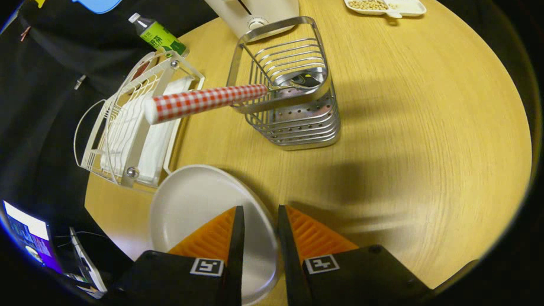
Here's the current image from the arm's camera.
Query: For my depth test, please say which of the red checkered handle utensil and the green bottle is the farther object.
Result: The green bottle sits farther back.
